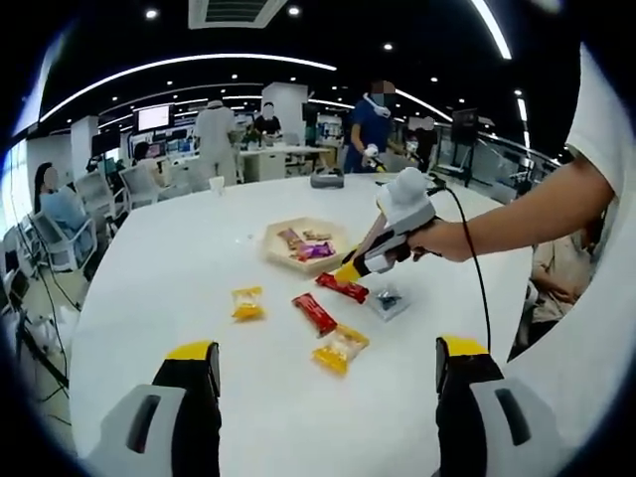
What distance is point <282, 311> from the camera at (centimeters)? Tell me briefly. Around 32.2 cm.
Tell me if point <178, 372> is farther away than point <245, 347>. No.
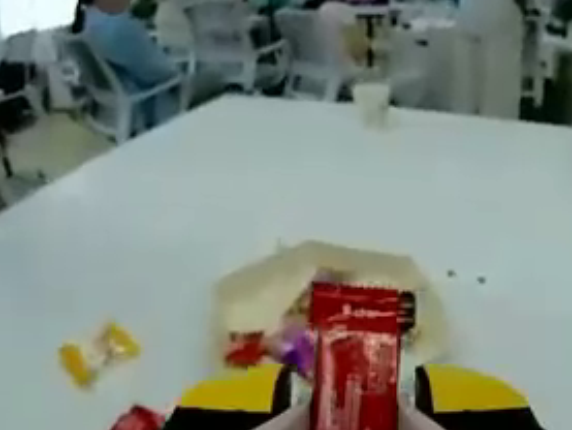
What distance is point <93, 356> from the camera at (centimeters)? Tell me briefly. Around 35.2 cm.
Tell me if point <236, 50> is farther away than point <331, 197>. Yes.
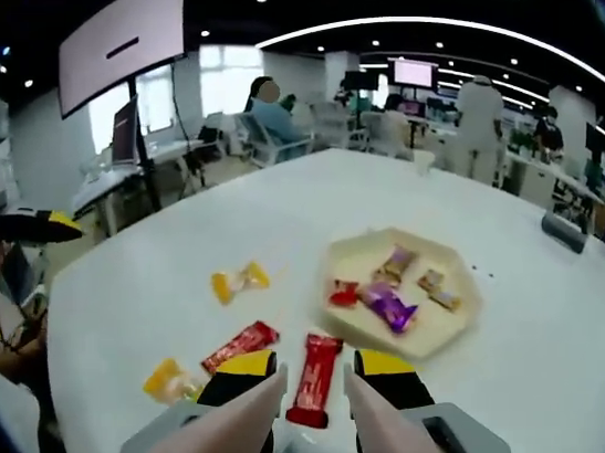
What distance is point <372, 224> from the camera at (centimeters)? Tell me briefly. Around 43.0 cm.
Tell me if point <448, 61> is farther away than point <360, 93>. Yes.
